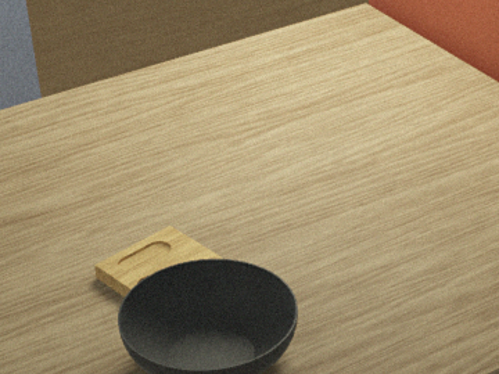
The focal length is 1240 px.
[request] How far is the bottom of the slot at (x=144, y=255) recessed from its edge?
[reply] 0.4 cm
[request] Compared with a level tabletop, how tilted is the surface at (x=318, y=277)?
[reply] 0 degrees
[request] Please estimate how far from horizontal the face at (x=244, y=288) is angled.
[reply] 57 degrees
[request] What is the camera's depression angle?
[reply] 33 degrees
